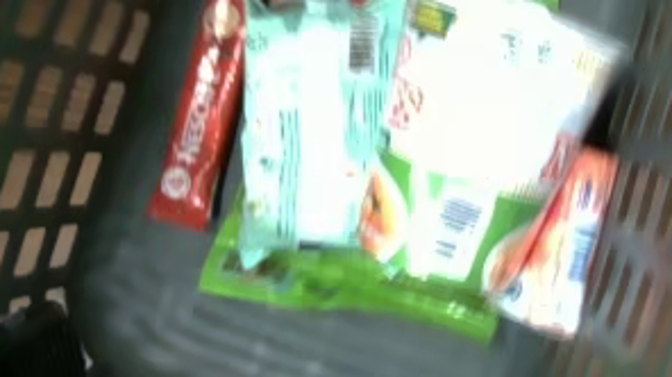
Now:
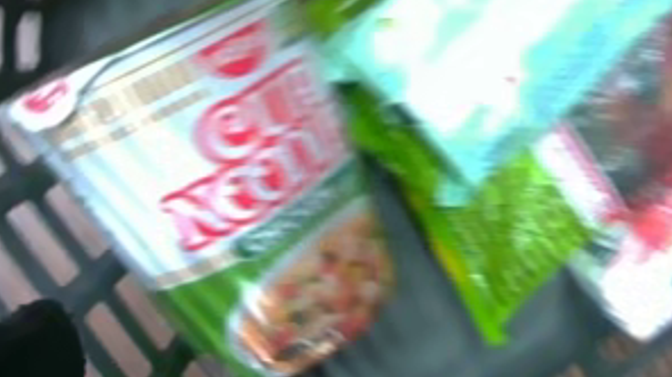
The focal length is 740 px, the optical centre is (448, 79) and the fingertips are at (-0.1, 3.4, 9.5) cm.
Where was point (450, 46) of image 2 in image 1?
[297, 185]
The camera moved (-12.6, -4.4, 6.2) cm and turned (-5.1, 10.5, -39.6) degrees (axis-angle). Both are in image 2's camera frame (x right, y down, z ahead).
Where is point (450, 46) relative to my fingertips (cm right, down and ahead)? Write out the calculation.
Match in image 1: (297, 185)
Lens distortion: small
Without the rotation = (297, 185) rotated by (5.1, -10.5, 39.6) degrees = (146, -46)
Parallax in x = 146 - 450 = -304 px
Pixels from centre = 146 - 448 = -302 px
Depth = (focal length * move right - pixels from centre * move ahead) / parallax = (740 * (-12.6) - (-302) * 6.2) / (-304) = (-9324 - (-1872.4)) / (-304) = -7451.6 / (-304) = 24.5 cm
Right of the camera = (x - centre x) * depth / focal length = (450 - 448) * 24.5 / 740 = 0.1 cm
Down from the camera = (y - centre y) * depth / focal length = (46 - 79) * 24.5 / 740 = -1.1 cm
Offset = (right, down, depth) - fingertips = (0.1, -1.1, 24.5) - (-0.1, 3.4, 9.5) = (0.2, -4.5, 15.0) cm
Between the fingers? no
